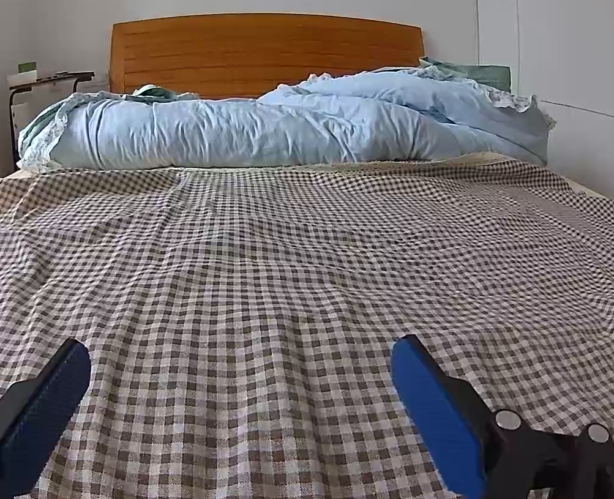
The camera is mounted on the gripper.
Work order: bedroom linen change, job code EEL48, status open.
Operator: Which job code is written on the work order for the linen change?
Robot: EEL48
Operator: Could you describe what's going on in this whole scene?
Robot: A robot gripper with two blue-padded fingers faces a bed in a bedroom. The bed is covered with a checked cloth, and bunched-up bedding lies across the far end. Behind it are a wooden panel and pale walls.
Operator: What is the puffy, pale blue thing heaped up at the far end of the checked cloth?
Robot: A crumpled quilt
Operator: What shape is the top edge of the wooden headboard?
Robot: Its top edge is a gentle, shallow arch.
Operator: For this image, is the spot at pixel (172, 181) less than 4 feet away from the camera? Reply YES or NO.
Robot: YES
